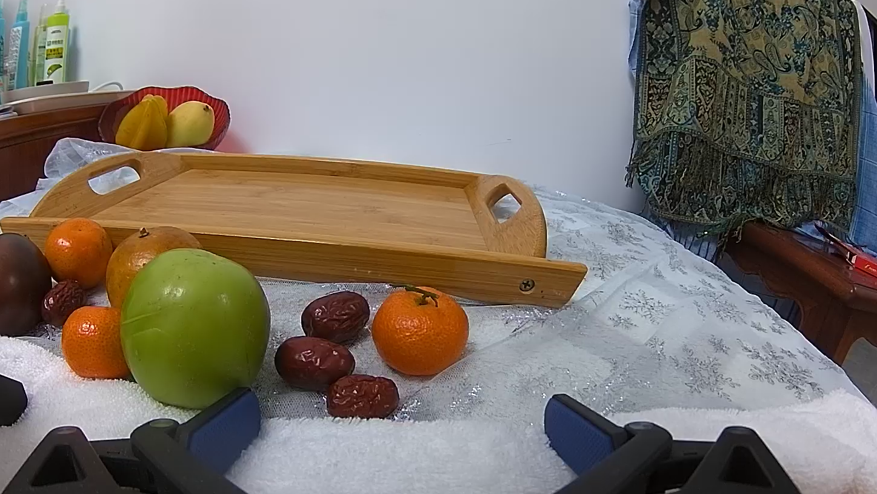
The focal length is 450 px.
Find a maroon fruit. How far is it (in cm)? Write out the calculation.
Location: (354, 396)
Edges: (326, 396), (398, 396)
Apparent size = 398 - 326 = 72 px
Actual size ≈ 2.6 cm
Distance from the camera = focal length · actual size / apparent size = 450 · 2.6 / 72 = 16.2 cm
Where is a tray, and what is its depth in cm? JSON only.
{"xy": [293, 218], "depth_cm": 31.2}
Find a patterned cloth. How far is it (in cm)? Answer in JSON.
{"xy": [748, 73], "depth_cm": 56.2}
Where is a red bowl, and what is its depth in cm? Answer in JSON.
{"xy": [115, 111], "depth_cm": 59.1}
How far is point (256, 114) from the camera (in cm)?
75.2
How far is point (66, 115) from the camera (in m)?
0.50
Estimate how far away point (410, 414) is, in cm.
16.3
